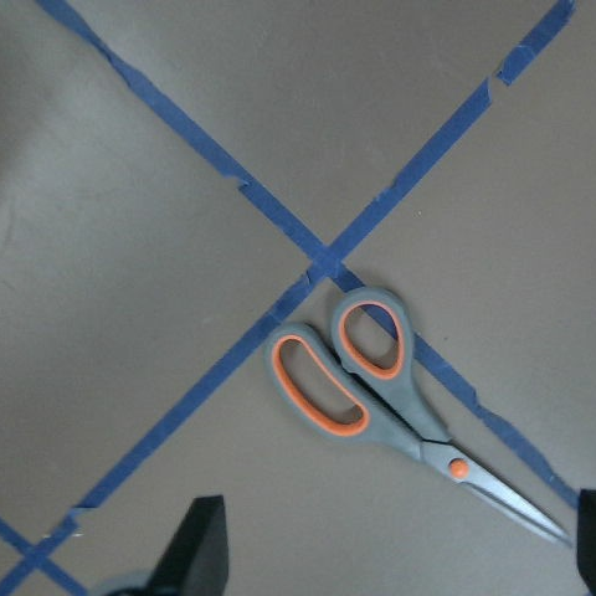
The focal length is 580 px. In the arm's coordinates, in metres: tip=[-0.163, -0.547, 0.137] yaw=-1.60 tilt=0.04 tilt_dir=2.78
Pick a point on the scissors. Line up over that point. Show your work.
Scissors: pixel (395, 416)
Spot straight below the gripper: (382, 372)
Gap right in the image ≈ 0.007 m
Gap up in the image ≈ -0.026 m
Image right, in the arm's axes = (cos(yaw), sin(yaw)) = (cos(-1.60), sin(-1.60)) = (-0.029, -1.000)
Image up, in the arm's axes = (-sin(yaw), cos(yaw)) = (1.000, -0.029)
Move = gap right * image right + gap up * image up = 0.007 * (-0.029, -1.000) + (-0.026) * (1.000, -0.029) = (-0.026, -0.006) m
Target = tip + move = (-0.163, -0.547) + (-0.026, -0.006) = (-0.189, -0.553) m
Distance to move = sqrt((-0.026)^2 + (-0.006)^2) = 0.027 m
Already lined up (within 0.02 m)? 0.027 >= 0.02, so no
